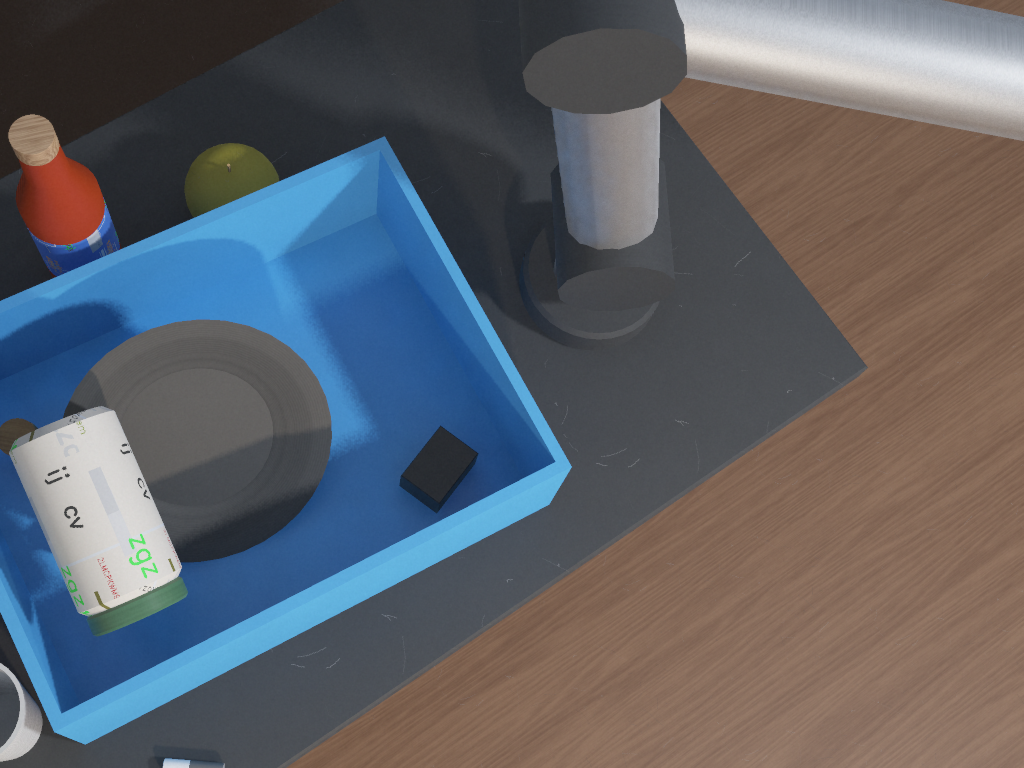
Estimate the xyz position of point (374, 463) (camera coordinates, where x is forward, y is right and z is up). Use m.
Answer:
(1.134, -0.111, -0.064)

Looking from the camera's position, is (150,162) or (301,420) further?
(150,162)

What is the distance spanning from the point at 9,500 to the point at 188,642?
18.0 centimetres

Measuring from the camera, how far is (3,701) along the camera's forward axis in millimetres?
1044

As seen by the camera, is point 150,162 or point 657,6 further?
point 150,162

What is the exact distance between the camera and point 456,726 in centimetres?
194.6

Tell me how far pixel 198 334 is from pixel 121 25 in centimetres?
59.0

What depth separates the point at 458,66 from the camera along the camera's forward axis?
4.136 feet

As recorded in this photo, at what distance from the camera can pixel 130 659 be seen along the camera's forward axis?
3.493 feet

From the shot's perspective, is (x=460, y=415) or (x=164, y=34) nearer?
(x=460, y=415)

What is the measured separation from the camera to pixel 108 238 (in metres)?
1.083

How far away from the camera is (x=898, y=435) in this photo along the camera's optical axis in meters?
2.158

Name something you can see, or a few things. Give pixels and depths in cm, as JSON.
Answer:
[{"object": "block", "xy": [438, 469], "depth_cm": 110.3}, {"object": "bottle", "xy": [59, 200], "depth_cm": 99.9}]

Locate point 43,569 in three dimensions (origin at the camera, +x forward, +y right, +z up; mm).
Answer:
(1078, -360, -143)

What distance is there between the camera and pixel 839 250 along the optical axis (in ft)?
7.370

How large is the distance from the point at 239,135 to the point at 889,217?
1360mm

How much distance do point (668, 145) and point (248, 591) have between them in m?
0.538

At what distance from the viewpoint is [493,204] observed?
122.2cm
